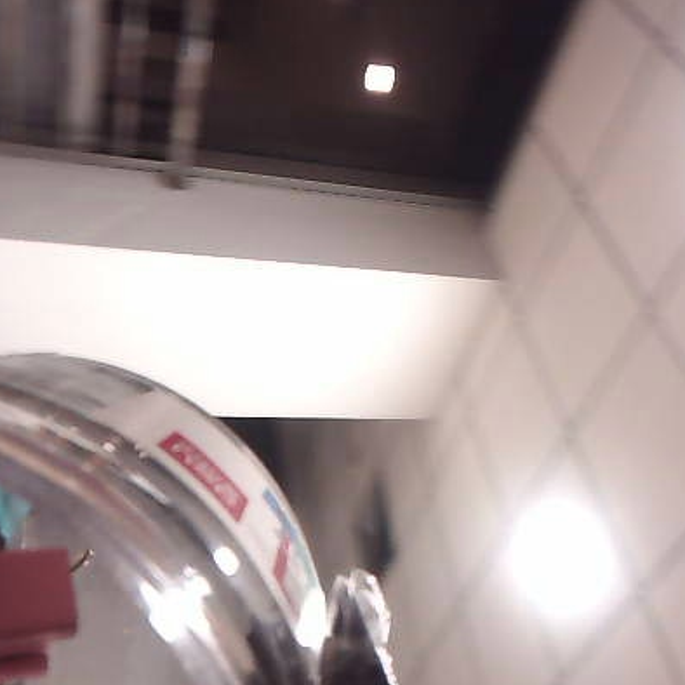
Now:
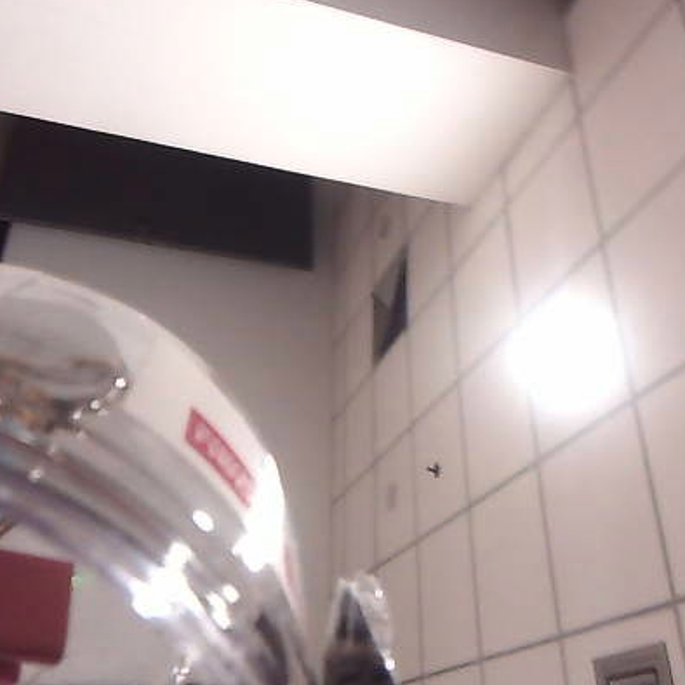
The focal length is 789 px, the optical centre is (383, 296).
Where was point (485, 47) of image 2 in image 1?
[419, 272]
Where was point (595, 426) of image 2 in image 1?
[609, 630]
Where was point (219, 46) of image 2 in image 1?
[169, 313]
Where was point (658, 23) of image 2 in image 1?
[568, 227]
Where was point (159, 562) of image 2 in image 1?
moved
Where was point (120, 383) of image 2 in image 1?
moved
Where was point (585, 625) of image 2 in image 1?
out of view
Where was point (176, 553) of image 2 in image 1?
moved
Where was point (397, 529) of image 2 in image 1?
out of view
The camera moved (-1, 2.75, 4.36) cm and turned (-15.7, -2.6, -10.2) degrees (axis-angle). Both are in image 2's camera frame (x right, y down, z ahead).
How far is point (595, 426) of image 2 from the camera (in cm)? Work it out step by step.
In image 1: (609, 630)
Lens distortion: small
Corrected for the turn = (609, 630) rotated by (15.7, 2.6, 10.2) degrees = (588, 434)
Disparity in y = 434 - 426 = 8 px, too small to triangulate
Estimated depth ≈ 258.9 cm
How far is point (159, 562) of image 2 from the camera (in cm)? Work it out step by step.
In image 1: it moved, so can't triangulate
Estimated depth ≈ 8.2 cm
